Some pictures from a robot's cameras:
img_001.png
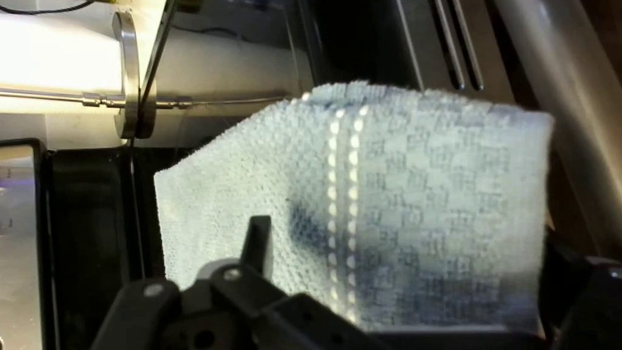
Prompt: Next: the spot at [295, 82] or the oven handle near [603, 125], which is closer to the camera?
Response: the oven handle near [603, 125]

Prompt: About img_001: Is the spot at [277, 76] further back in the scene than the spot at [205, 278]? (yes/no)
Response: yes

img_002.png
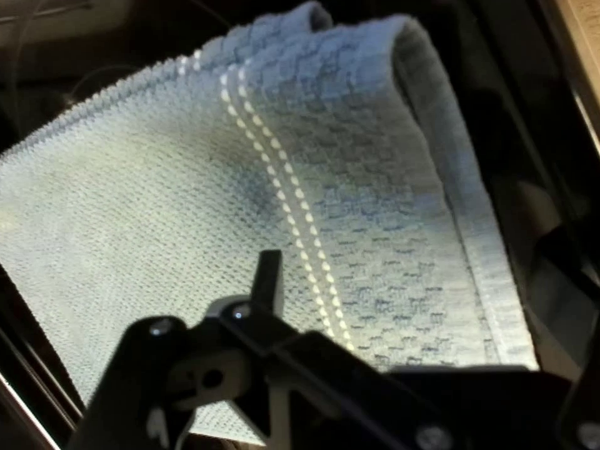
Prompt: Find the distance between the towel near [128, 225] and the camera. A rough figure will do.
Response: 10 inches

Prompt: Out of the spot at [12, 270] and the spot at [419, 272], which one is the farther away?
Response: the spot at [12, 270]

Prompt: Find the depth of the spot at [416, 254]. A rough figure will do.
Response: 6 inches

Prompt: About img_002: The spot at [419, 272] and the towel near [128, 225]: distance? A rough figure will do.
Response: 6 inches

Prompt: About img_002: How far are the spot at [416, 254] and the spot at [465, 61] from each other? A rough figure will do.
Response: 3 inches

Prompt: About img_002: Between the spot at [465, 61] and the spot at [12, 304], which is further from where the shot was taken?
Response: the spot at [12, 304]

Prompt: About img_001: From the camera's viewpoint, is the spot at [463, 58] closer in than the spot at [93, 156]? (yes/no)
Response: yes

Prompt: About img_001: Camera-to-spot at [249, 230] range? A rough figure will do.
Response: 6 inches

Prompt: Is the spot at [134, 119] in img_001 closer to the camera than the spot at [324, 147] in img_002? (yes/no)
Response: no

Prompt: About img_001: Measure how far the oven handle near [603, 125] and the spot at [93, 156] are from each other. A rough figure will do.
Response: 27 inches

